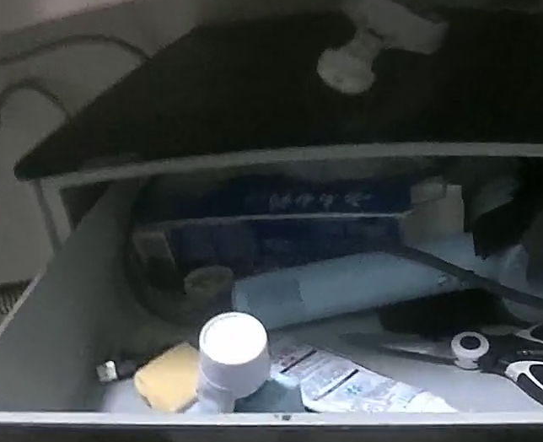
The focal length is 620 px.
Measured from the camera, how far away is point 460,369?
37.7 centimetres

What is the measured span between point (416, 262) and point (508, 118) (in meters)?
0.115

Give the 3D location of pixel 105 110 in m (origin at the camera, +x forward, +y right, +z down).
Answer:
(0.494, -0.133, -0.094)

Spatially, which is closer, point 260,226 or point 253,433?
point 253,433

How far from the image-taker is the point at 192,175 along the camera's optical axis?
0.507 meters

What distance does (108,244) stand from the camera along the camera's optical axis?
459 millimetres

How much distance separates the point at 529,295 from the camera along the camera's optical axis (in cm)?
37.2

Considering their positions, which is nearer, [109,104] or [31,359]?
[31,359]

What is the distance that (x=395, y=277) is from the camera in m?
0.418

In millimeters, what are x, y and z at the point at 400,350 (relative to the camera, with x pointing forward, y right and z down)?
(397, 84, 83)

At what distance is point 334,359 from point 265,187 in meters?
0.153

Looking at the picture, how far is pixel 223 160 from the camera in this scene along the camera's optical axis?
37.1cm

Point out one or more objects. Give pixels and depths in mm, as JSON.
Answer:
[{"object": "yellow sponge", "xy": [166, 377], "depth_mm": 386}, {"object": "squeezed tube", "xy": [373, 394], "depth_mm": 356}, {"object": "pale blue tube", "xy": [364, 284], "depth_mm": 421}, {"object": "white-capped bottle", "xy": [233, 364], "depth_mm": 292}]

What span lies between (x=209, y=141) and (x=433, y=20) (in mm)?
224

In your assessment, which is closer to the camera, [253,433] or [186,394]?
[253,433]

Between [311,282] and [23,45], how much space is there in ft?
1.939

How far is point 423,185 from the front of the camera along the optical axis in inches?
17.38

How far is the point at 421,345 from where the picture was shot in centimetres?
39.7
